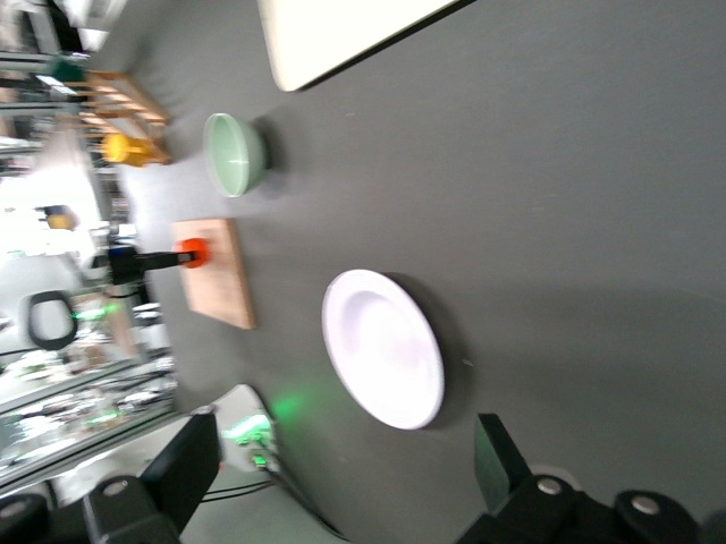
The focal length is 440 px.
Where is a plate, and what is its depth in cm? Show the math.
Location: (381, 346)
Opposite edges: (345, 273), (421, 426)
Size in the image = √((421 - 345)² + (426 - 273)²) = 171 px
True size ≈ 21.7 cm
Depth = focal length × true size / size in the image = 440 × 21.7 / 171 = 55.8 cm
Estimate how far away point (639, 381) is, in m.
0.365
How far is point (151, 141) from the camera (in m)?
1.086
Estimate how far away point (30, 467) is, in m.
1.357
